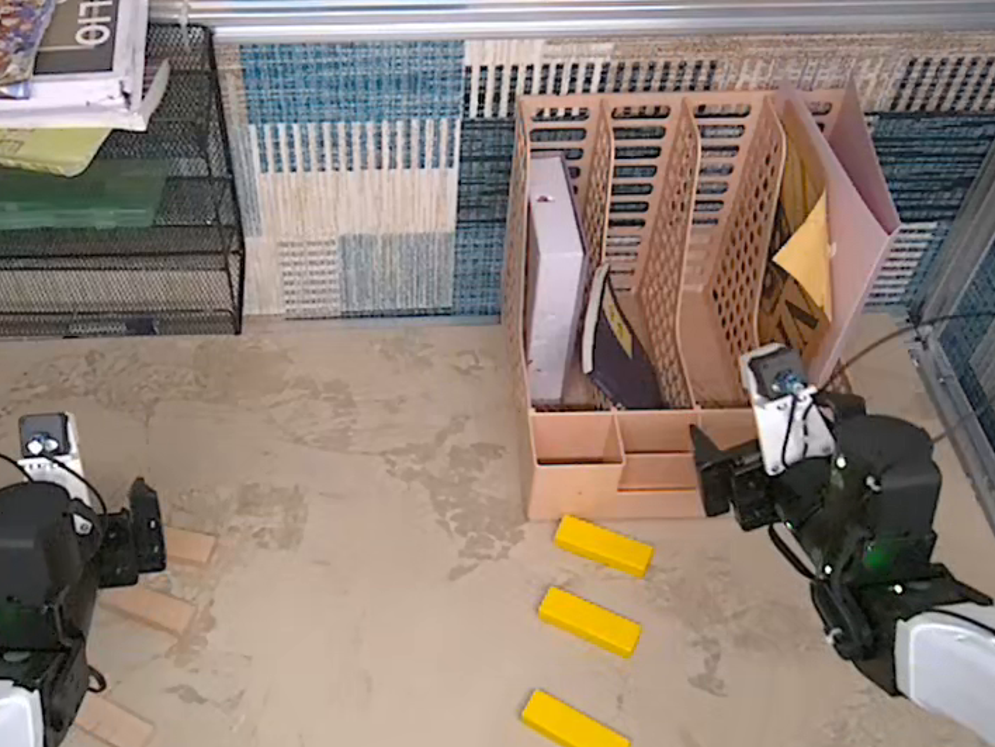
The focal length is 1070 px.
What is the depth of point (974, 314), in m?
1.195
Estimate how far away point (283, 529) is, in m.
1.057
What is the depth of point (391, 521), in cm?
106.2
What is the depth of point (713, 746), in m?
0.917
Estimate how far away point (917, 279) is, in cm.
123.9
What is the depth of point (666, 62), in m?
1.029
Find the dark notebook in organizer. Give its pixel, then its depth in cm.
(626, 365), 109.9 cm
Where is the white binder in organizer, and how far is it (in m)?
(557, 241), 1.007 m
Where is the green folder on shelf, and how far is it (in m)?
(104, 196), 1.020 m
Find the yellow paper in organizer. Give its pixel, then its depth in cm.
(805, 253), 92.3 cm
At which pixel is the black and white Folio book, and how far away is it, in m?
(93, 71), 0.814 m
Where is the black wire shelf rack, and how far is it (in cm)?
(183, 273), 121.2 cm
